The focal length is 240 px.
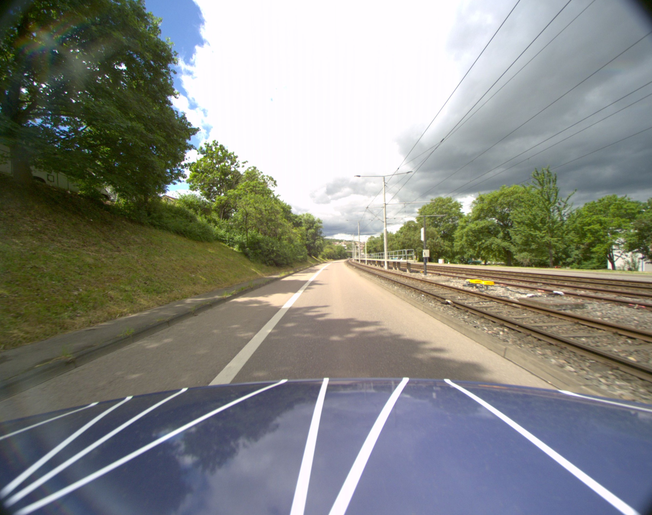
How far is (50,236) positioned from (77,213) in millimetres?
4299

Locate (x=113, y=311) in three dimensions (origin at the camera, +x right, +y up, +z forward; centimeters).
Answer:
(-560, -142, 618)

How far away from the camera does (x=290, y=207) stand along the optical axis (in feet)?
226

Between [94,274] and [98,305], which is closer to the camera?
[98,305]

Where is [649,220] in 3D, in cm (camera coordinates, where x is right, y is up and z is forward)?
(5779, 654, 4210)

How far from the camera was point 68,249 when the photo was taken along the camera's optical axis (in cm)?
820

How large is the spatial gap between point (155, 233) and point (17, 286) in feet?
35.3

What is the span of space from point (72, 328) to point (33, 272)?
2689 millimetres

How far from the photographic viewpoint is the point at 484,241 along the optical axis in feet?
117

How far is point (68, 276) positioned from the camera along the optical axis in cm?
672

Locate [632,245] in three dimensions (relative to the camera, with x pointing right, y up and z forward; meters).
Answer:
(53.48, 2.06, 40.96)

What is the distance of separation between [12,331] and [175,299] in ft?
13.5

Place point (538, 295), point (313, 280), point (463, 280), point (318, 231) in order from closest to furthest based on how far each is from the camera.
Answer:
point (538, 295)
point (463, 280)
point (313, 280)
point (318, 231)

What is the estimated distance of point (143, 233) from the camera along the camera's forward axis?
14093 mm

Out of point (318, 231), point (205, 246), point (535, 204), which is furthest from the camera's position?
point (318, 231)

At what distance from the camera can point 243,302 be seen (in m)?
9.23

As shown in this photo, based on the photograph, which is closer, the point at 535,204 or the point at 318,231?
the point at 535,204

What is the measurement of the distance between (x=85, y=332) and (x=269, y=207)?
67.5ft

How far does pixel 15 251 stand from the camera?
6698 millimetres

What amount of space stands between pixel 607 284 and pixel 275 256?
22.4m

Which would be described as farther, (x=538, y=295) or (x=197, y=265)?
(x=197, y=265)

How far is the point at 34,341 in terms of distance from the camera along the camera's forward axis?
14.2ft

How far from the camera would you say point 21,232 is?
769cm
